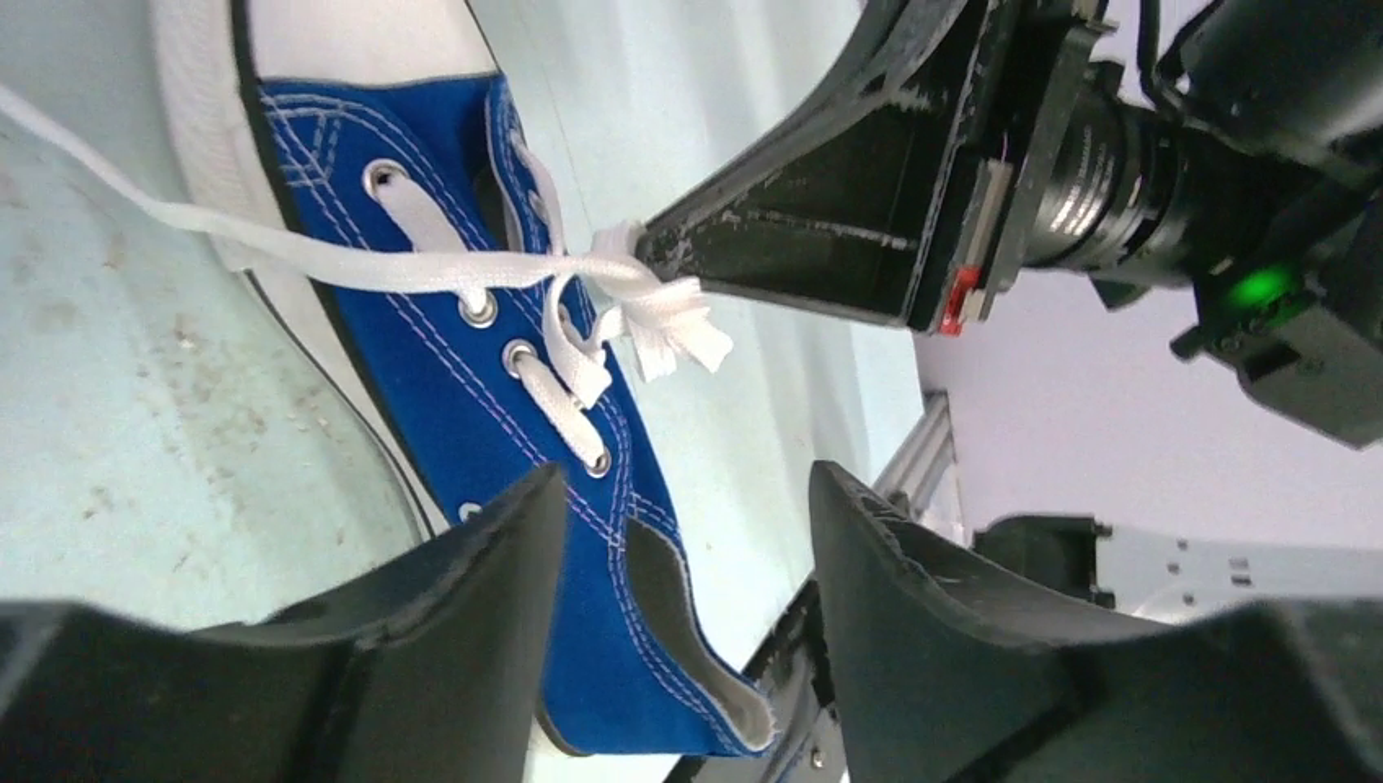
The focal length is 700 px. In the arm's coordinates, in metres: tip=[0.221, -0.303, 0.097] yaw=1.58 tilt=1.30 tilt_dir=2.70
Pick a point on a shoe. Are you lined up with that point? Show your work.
Shoe: pixel (372, 186)
Spot straight below the gripper: (416, 486)
Gap right in the picture: about -0.044 m
Gap up in the picture: about 0.061 m
Picture right, in the arm's axes = (cos(yaw), sin(yaw)) = (cos(1.58), sin(1.58)) = (-0.009, 1.000)
Picture up, in the arm's axes = (-sin(yaw), cos(yaw)) = (-1.000, -0.009)
Move = gap right * picture right + gap up * picture up = -0.044 * (-0.009, 1.000) + 0.061 * (-1.000, -0.009) = (-0.061, -0.045) m
Goal = tip + move = (0.221, -0.303) + (-0.061, -0.045) = (0.160, -0.348) m
Distance to move = sqrt((-0.061)^2 + (-0.045)^2) = 0.076 m
Lined up (within 0.02 m)? 0.076 >= 0.02, so no
